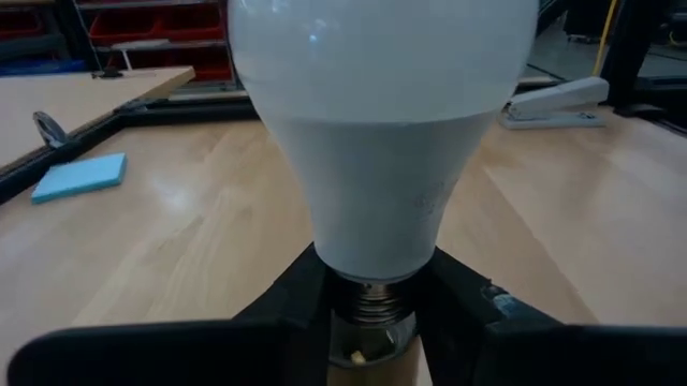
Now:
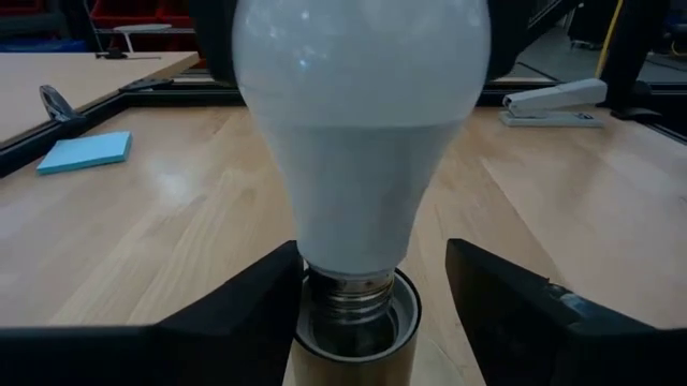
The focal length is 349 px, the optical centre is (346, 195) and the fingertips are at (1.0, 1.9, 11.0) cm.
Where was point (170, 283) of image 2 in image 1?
[166, 311]
